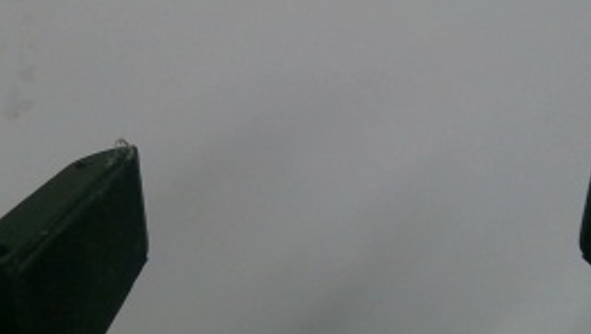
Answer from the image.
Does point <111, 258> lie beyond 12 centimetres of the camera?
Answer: no
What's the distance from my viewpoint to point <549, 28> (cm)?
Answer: 23 centimetres, roughly.
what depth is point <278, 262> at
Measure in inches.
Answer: Approximately 7 inches.
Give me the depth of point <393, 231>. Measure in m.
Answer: 0.17 metres or so.
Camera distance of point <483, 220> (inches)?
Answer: I'd estimate 7 inches.
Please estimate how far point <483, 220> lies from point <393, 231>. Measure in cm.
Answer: Close to 3 centimetres.
